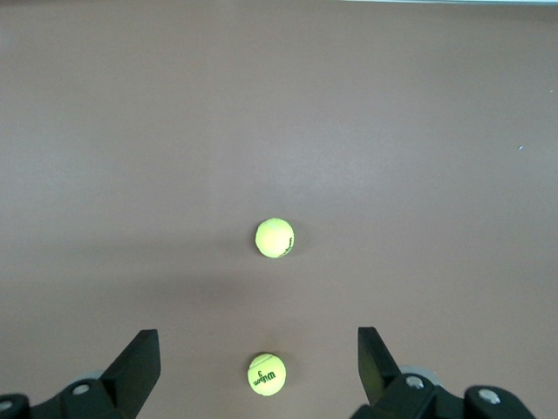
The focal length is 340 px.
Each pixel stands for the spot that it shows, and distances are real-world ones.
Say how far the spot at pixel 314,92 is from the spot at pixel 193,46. ~229 millimeters
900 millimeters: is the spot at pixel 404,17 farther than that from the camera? No
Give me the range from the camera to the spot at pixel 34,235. ~604 millimeters
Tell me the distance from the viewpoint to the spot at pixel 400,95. ~614 millimeters
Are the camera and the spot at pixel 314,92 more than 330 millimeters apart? Yes
